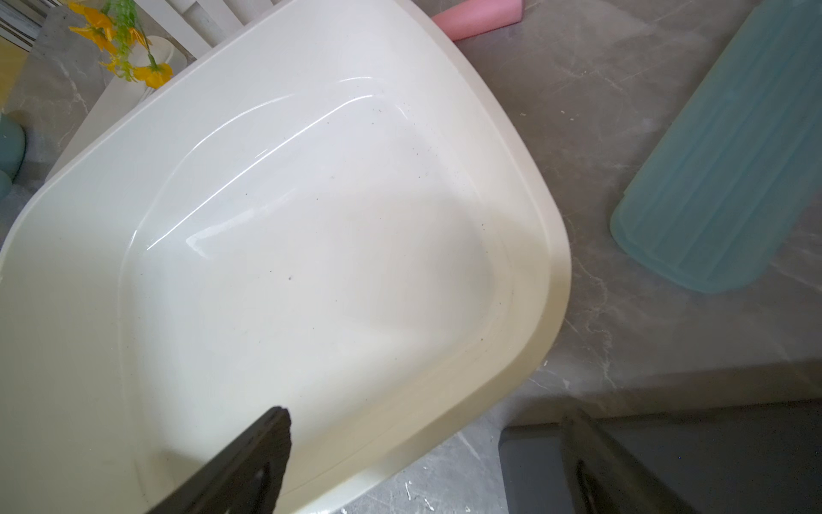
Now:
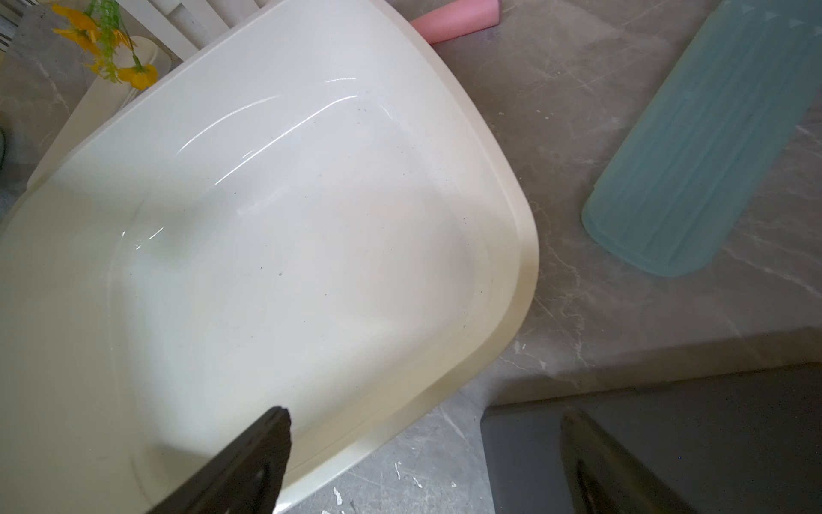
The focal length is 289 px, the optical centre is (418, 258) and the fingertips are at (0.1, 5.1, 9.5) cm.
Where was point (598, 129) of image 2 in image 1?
[628, 131]
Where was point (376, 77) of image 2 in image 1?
[392, 76]
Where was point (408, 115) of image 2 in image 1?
[425, 115]
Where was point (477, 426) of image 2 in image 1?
[494, 448]
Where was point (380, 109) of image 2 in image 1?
[396, 109]
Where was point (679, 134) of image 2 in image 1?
[720, 138]
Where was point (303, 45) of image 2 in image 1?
[317, 42]
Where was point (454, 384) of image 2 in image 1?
[476, 409]
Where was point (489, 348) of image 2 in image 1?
[516, 370]
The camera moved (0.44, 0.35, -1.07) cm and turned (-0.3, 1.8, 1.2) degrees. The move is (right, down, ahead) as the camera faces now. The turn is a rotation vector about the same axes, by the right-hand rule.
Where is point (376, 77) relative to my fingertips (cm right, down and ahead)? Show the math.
Match in image 1: (392, 76)
Lens distortion: small
With the camera's turn undone = (392, 76) rotated by (0.3, -1.8, -1.2) degrees = (379, 74)
Disparity in x = 379 - 376 = 3 px, too small to triangulate
Estimated depth ≈ 23.9 cm
Right of the camera ≈ -3.5 cm
Down from the camera ≈ -13.9 cm
Offset = (right, down, depth) - fingertips = (-3.5, -13.9, 23.9) - (0.1, 5.1, 9.5) = (-3.6, -19.0, 14.4) cm
Would the fingertips close on that exact spot? no
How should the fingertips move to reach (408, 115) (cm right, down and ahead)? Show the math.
Match in image 1: (425, 115)
Lens distortion: small
With the camera's turn undone = (425, 115) rotated by (0.3, -1.8, -1.2) degrees = (413, 113)
Disparity in x = 413 - 408 = 5 px, too small to triangulate
Estimated depth ≈ 23.2 cm
Right of the camera ≈ -0.8 cm
Down from the camera ≈ -10.7 cm
Offset = (right, down, depth) - fingertips = (-0.8, -10.7, 23.2) - (0.1, 5.1, 9.5) = (-0.9, -15.8, 13.7) cm
Would the fingertips close on that exact spot? no
